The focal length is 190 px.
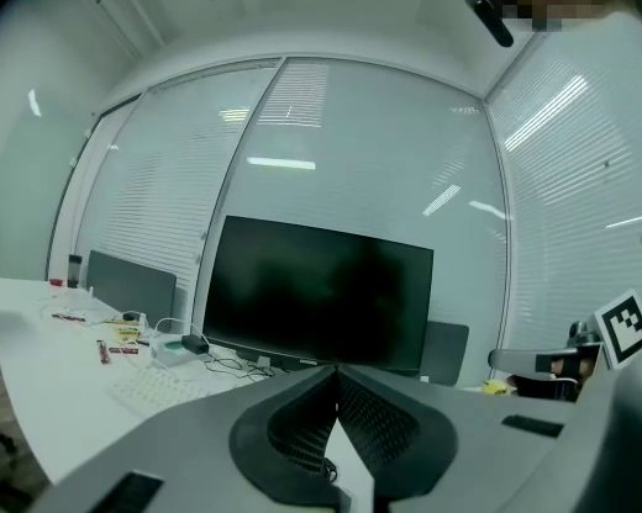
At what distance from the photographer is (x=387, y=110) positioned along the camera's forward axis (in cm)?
77.5

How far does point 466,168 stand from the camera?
0.70m

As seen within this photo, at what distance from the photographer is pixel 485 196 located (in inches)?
26.29

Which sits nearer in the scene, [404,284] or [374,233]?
[404,284]

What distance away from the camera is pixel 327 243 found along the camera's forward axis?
49.2 cm

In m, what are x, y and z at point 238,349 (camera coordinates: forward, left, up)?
(0.437, 0.221, -0.242)

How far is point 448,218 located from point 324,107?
76.8cm

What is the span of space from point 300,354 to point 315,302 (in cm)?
14.0

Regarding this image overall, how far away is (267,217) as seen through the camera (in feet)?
2.26

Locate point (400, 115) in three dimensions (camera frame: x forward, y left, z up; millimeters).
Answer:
(766, -376, 710)

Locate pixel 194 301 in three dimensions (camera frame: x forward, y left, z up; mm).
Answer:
(631, 487, -162)

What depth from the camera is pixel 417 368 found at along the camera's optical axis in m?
0.42

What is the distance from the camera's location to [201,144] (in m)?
0.77

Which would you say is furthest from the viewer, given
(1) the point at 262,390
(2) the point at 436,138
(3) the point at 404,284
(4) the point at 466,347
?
(2) the point at 436,138

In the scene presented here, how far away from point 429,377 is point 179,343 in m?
0.85

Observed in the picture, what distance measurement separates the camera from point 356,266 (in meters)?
0.48

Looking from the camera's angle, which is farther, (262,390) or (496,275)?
(496,275)

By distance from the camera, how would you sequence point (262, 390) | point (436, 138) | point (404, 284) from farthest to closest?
point (436, 138) > point (404, 284) > point (262, 390)

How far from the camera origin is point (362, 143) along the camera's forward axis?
2.411 feet

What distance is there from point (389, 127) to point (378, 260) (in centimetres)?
69.0

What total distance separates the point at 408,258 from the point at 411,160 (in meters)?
0.50

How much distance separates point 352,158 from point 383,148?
0.15 meters

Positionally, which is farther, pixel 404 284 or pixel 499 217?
pixel 499 217
